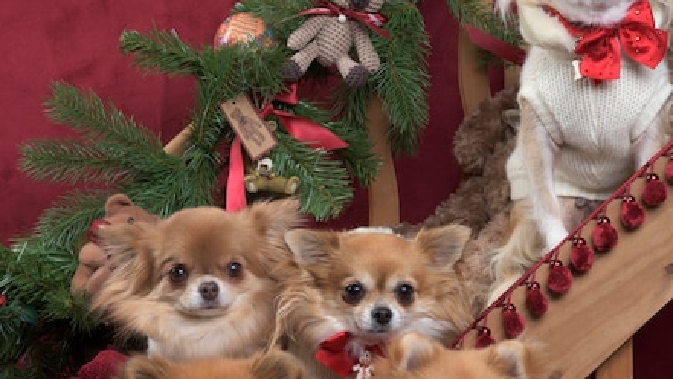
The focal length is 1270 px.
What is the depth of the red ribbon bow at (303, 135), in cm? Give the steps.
Endpoints: (225, 208), (343, 139)
Physical size ≈ 28.0 cm
Size in pixels = √((343 − 225)² + (208 − 139)²) = 137 px
Depth = focal length × physical size ÷ size in pixels = 1270 × 28.0 ÷ 137 = 259.6 cm
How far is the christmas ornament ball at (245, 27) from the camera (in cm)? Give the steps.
Endpoints: (213, 38), (270, 34)
Physical size ≈ 11.9 cm
Size in pixels = √((270 − 213)² + (38 − 34)²) = 57 px
Depth = focal length × physical size ÷ size in pixels = 1270 × 11.9 ÷ 57 = 265.1 cm
